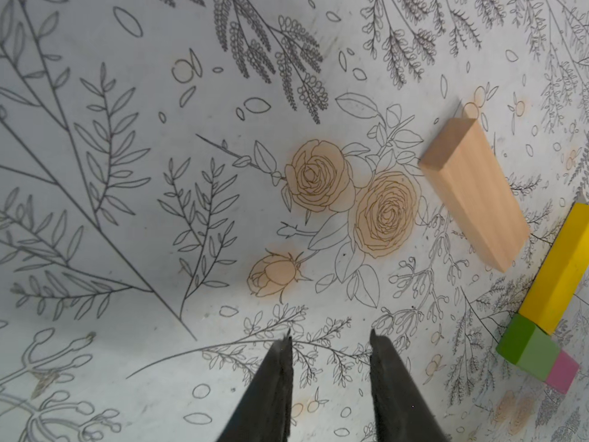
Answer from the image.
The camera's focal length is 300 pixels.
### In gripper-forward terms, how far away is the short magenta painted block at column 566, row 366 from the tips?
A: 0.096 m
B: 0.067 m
A

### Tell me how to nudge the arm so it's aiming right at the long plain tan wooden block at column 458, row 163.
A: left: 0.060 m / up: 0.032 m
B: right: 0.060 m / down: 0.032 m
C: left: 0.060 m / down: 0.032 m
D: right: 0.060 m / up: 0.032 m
D

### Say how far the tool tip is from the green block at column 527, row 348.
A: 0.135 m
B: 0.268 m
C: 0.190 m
C

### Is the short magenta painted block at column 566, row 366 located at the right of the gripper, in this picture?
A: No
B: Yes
B

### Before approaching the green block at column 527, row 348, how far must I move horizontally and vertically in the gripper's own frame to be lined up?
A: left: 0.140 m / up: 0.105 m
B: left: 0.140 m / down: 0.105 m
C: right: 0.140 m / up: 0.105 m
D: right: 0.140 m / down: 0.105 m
D

